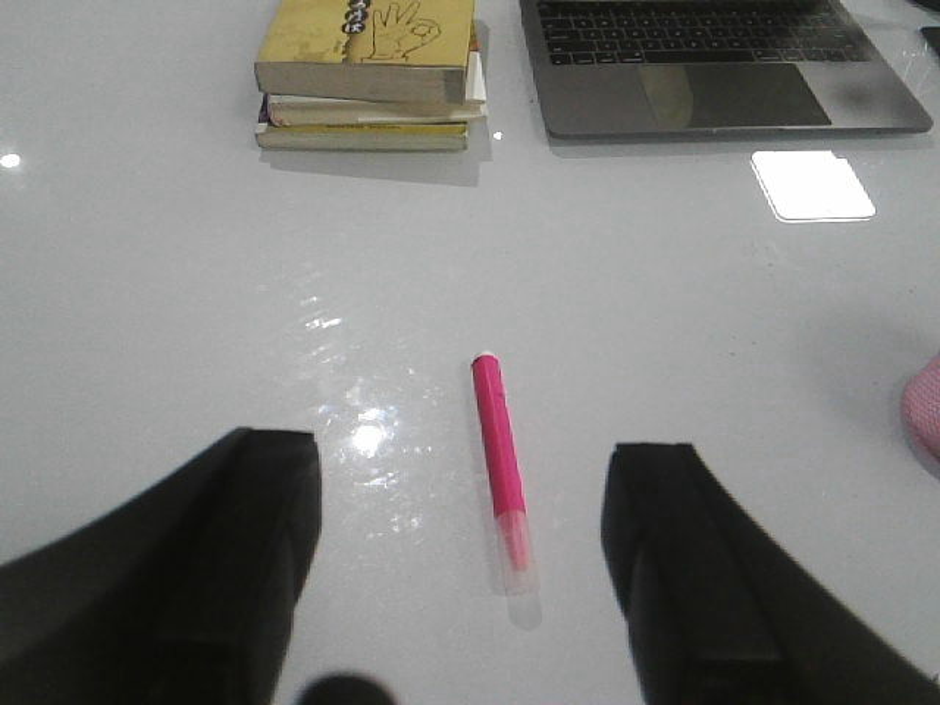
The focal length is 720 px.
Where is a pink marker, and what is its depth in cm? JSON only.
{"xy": [520, 576], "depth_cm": 33.9}
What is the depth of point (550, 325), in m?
0.436
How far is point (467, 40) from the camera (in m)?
0.505
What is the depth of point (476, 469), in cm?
37.4
